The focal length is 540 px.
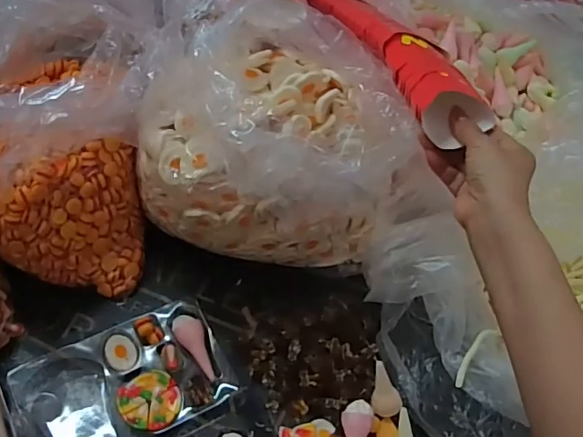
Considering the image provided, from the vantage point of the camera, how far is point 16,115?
1.108ft

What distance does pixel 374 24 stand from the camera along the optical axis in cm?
49.4

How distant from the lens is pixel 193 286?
537mm

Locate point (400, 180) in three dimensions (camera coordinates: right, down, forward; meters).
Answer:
(0.110, -0.040, 0.541)

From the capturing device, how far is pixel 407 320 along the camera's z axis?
0.52 m

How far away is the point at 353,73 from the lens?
493mm

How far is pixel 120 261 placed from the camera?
0.51 meters

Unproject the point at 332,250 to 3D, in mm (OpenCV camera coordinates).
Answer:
(41, 32, 543)

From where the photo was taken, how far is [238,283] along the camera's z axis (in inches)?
21.49

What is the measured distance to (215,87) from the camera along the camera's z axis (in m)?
0.42

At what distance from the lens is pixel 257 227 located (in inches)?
19.55
